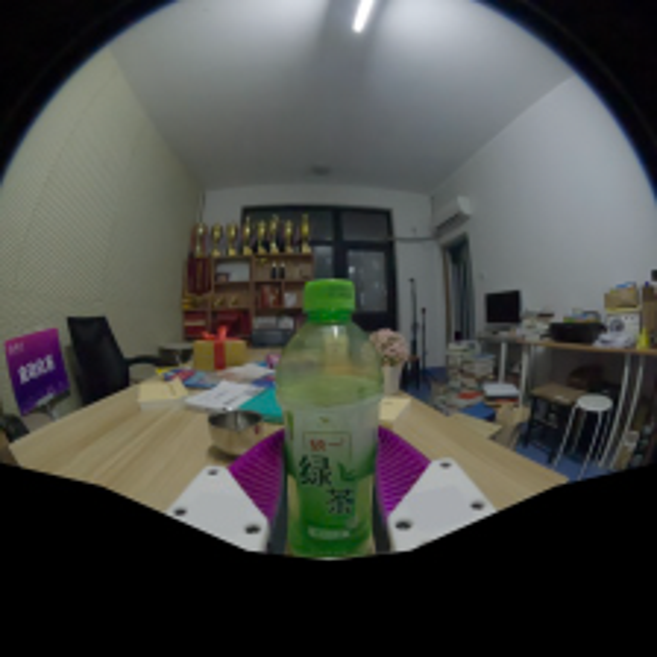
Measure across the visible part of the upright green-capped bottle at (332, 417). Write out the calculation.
Real size ≈ 4.3 cm
Endpoints: (285, 417), (376, 417)
Size in the image = 376 - 285 = 91 px
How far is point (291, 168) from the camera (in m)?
3.002
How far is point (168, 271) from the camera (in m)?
2.504
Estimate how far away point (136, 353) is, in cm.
186.7
